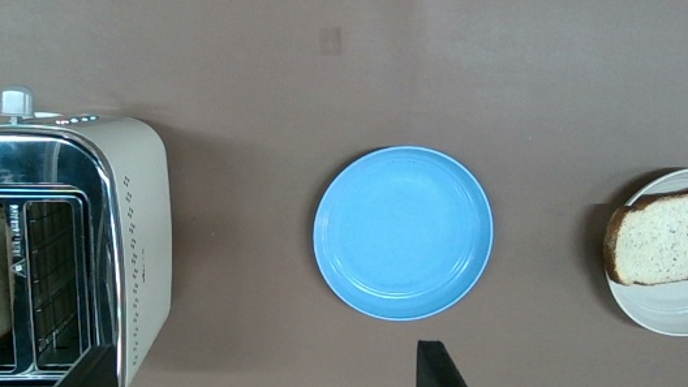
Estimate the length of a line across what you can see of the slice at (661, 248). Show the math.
Real size ≈ 10.0 cm
Edge pixels: (654, 195), (666, 281)
Size in pixels = √((666 - 654)² + (281 - 195)²) = 87 px
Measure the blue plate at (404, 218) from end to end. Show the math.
Real size ≈ 19.8 cm
Edge pixels: (314, 233), (493, 233)
Size in pixels = 493 - 314 = 179 px
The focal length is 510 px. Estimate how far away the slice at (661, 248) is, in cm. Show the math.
Distance = focal length × real size / size in pixels = 510 × 10.0 / 87 = 58.6 cm
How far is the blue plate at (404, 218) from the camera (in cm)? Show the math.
Distance = focal length × real size / size in pixels = 510 × 19.8 / 179 = 56.4 cm
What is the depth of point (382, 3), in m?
0.54
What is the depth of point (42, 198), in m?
0.38
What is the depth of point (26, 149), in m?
0.37
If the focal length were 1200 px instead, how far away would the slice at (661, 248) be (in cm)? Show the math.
Distance = focal length × real size / size in pixels = 1200 × 10.0 / 87 = 137.9 cm
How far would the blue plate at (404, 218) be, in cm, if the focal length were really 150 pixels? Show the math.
Distance = focal length × real size / size in pixels = 150 × 19.8 / 179 = 16.6 cm
